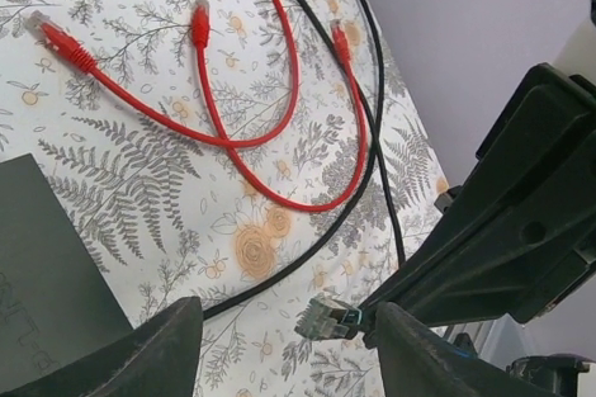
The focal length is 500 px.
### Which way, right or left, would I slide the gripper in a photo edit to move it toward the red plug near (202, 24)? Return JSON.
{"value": "left"}

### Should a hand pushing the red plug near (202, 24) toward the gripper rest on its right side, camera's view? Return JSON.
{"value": "no"}

